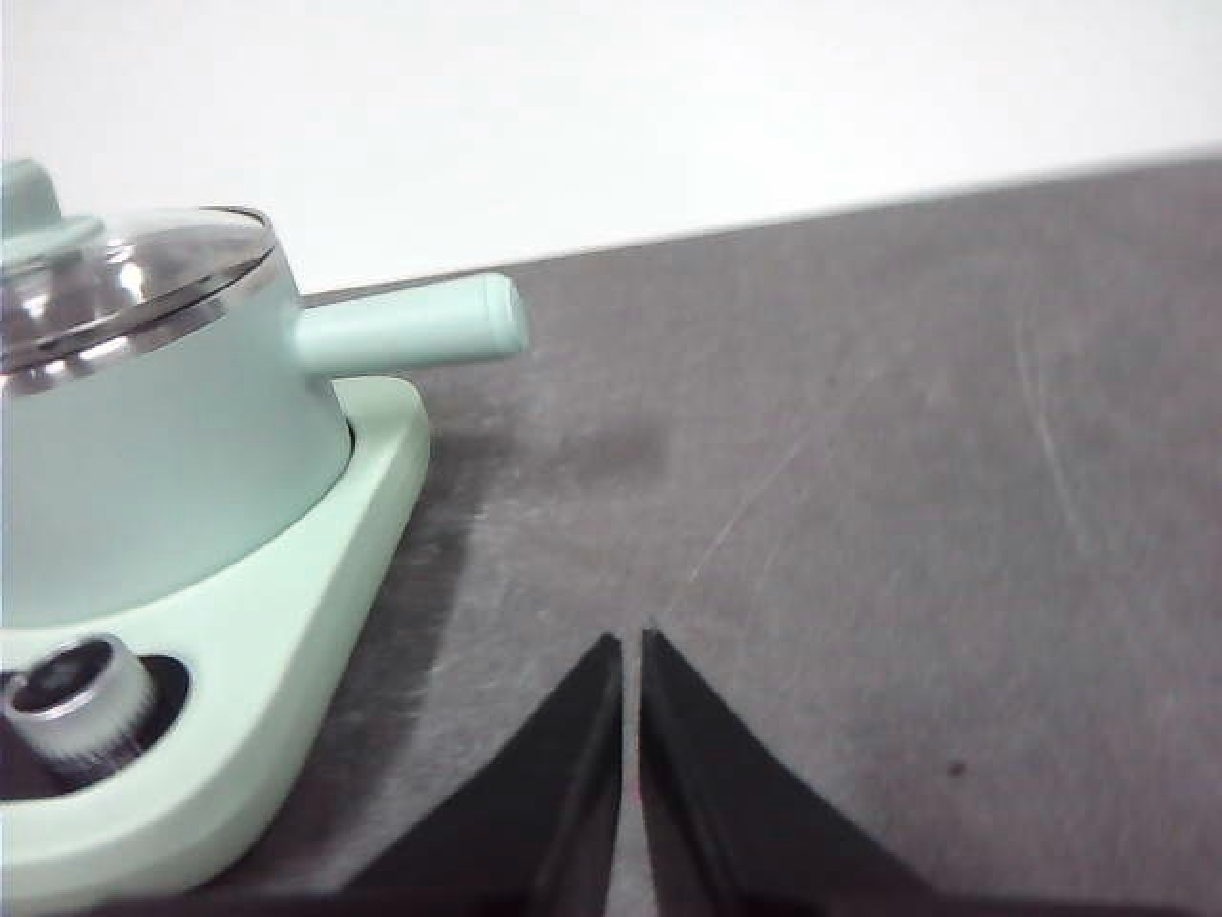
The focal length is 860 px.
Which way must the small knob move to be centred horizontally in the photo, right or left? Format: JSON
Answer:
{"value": "right"}
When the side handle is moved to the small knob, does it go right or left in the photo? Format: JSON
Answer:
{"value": "left"}
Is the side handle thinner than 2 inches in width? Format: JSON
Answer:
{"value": true}
